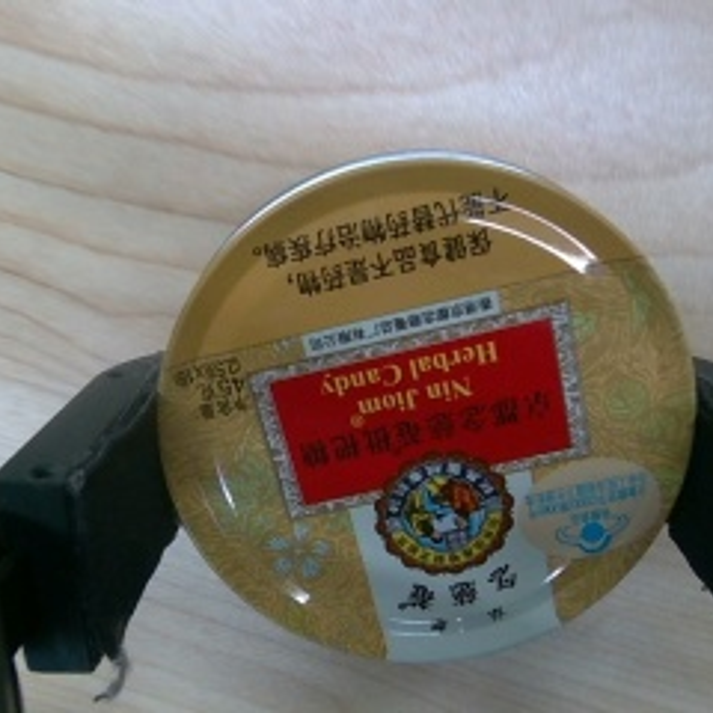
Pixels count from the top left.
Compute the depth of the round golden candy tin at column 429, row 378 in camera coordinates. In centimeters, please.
The round golden candy tin at column 429, row 378 sits 7.6cm from the camera.
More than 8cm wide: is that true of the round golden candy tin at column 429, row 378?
no
